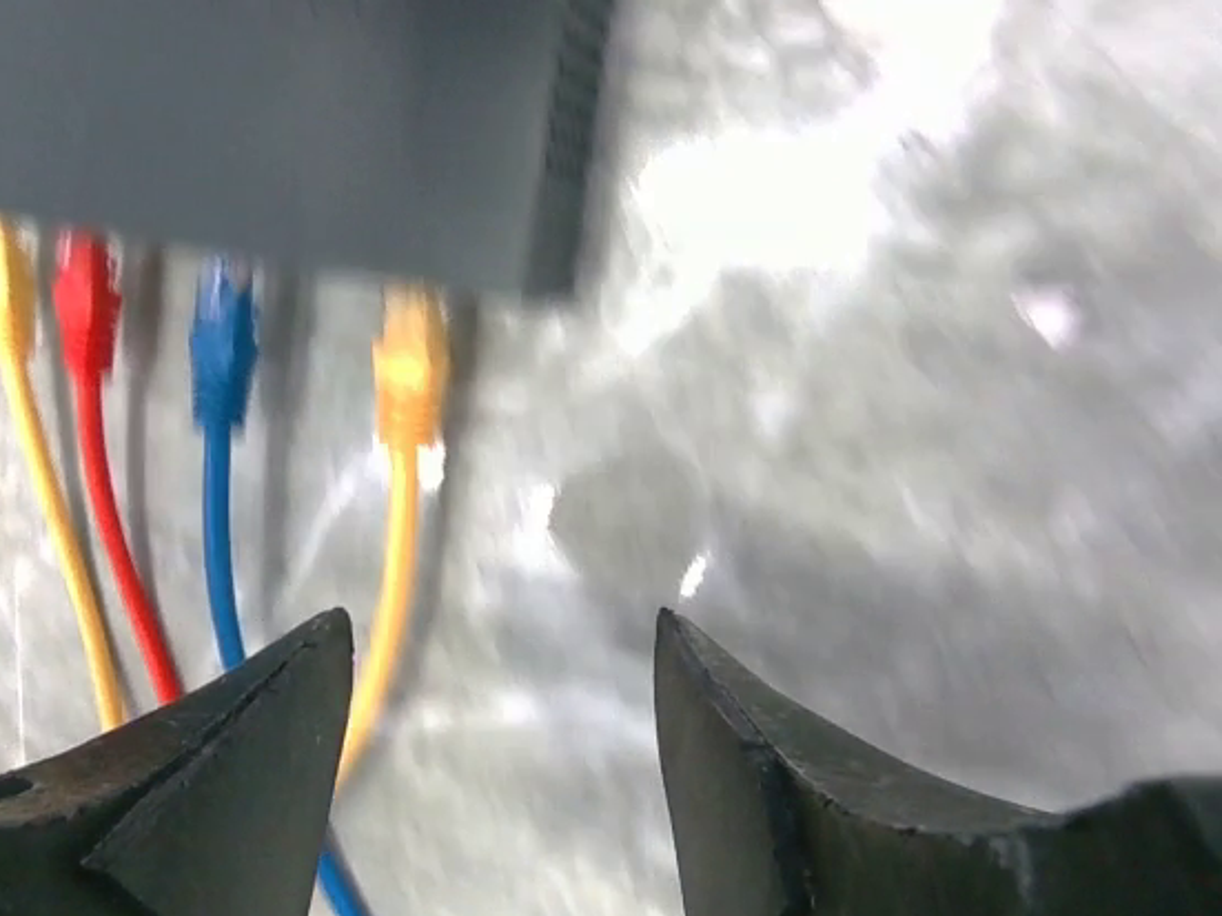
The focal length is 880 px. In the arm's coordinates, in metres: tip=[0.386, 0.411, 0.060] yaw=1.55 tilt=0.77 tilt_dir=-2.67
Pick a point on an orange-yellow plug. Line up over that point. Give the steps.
Orange-yellow plug: at (409, 367)
Going straight down, the gripper lands at: (581, 579)
Gap right in the picture ≈ -0.029 m
Gap up in the picture ≈ 0.043 m
Picture right, in the arm's axes = (cos(yaw), sin(yaw)) = (cos(1.55), sin(1.55)) = (0.021, 1.000)
Picture up, in the arm's axes = (-sin(yaw), cos(yaw)) = (-1.000, 0.021)
Move = gap right × picture right + gap up × picture up = -0.029 × (0.021, 1.000) + 0.043 × (-1.000, 0.021) = (-0.044, -0.028) m
Goal = tip + move = (0.386, 0.411) + (-0.044, -0.028) = (0.342, 0.383) m
Distance to move = √((-0.044)² + (-0.028)²) = 0.052 m
Lined up already (within 0.02 m)? 0.052 ≥ 0.02, so no
